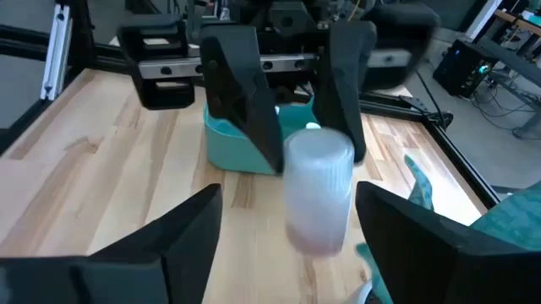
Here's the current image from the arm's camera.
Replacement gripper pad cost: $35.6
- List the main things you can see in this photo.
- Robot grippers, white cylindrical container, teal bin, wooden tabletop, teal cloth
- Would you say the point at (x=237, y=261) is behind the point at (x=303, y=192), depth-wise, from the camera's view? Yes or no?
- Yes.
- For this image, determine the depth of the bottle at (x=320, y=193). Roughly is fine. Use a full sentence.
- The z-distance from the camera to the bottle at (x=320, y=193) is 11 centimeters.
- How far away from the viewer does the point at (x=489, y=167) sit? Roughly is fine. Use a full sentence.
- The point at (x=489, y=167) lies at roughly 211 centimeters from the camera.
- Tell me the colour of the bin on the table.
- The bin is teal.
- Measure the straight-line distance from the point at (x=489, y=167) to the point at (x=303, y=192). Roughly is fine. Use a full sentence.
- The point at (x=303, y=192) lies at a distance from the point at (x=489, y=167) of about 261 centimeters.
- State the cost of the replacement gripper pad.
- $35.6
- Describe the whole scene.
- Black robot grippers are working over a light wooden tabletop, with a pale cylindrical container between the fingers of the far one. A teal bin sits behind it, and teal fabric lies at the right. Black frame bars edge the table, and cables and equipment are visible on the floor beyond.
